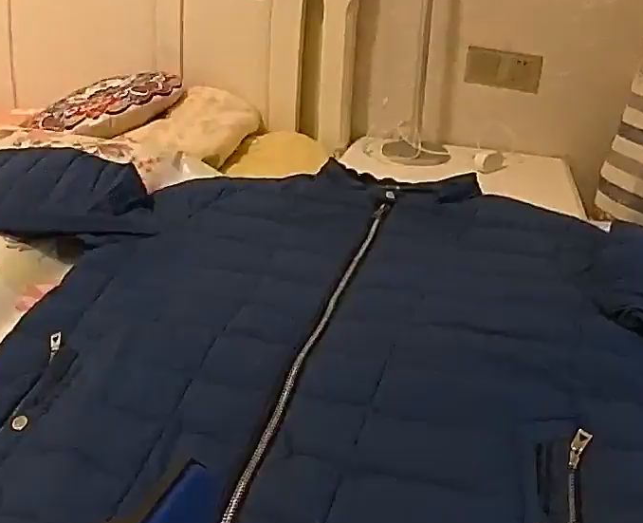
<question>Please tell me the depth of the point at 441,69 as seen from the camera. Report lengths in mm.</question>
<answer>Around 1296 millimeters.</answer>
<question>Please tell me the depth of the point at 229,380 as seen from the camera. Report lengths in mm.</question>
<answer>Around 386 millimeters.</answer>
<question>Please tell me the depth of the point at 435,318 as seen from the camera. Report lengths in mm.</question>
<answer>Around 439 millimeters.</answer>
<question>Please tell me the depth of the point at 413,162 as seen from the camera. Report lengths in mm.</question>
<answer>Around 1241 millimeters.</answer>
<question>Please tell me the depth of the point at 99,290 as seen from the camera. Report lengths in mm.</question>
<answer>Around 490 millimeters.</answer>
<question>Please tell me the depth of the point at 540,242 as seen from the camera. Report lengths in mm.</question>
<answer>Around 547 millimeters.</answer>
